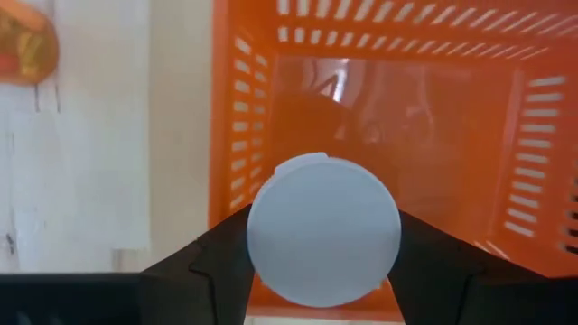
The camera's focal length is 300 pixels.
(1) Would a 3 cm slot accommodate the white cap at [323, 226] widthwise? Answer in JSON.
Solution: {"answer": false}
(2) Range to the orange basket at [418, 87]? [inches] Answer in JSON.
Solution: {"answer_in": 5.6}
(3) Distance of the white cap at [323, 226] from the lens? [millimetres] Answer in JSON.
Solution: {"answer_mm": 84}
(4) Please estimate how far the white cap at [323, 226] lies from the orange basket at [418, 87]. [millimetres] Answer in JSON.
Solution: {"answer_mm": 95}
